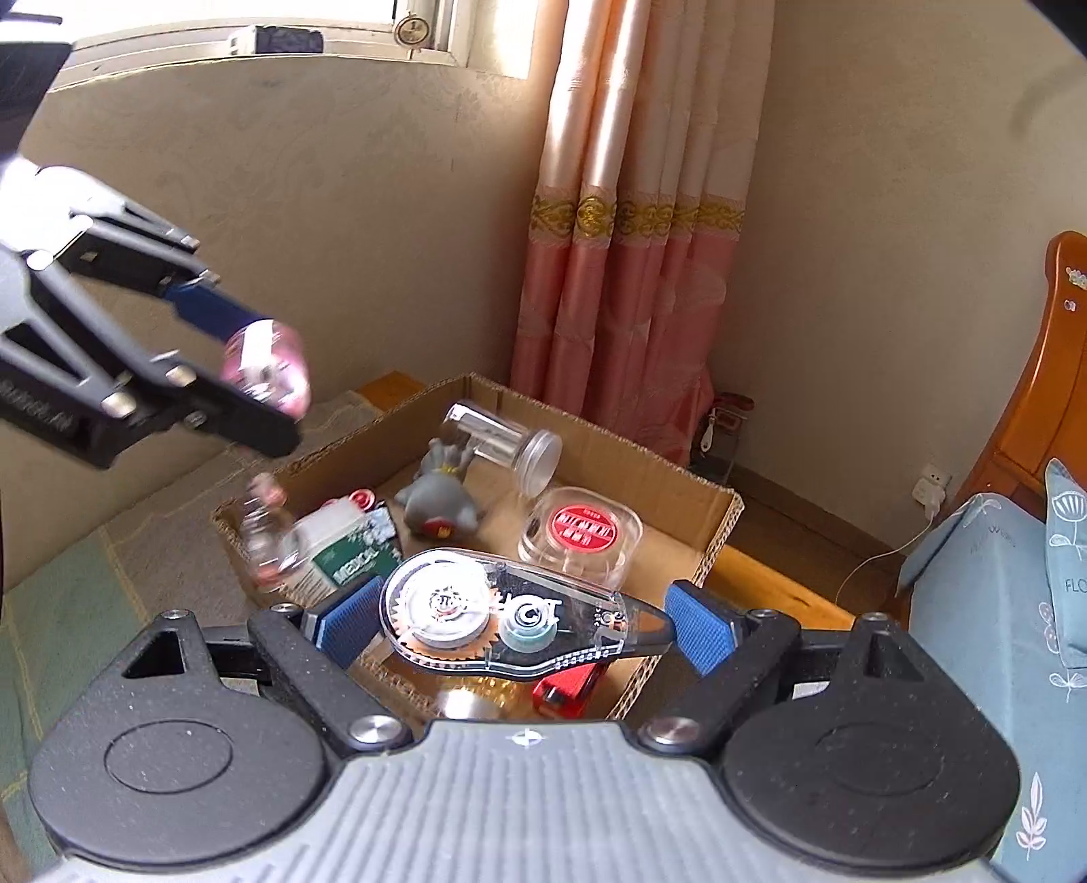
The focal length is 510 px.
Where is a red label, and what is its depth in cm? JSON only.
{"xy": [583, 528], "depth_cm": 32.8}
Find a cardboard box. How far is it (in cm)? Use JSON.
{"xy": [688, 516], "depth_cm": 37.0}
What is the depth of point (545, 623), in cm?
12.6
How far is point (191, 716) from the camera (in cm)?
5.0
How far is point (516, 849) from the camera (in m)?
0.037
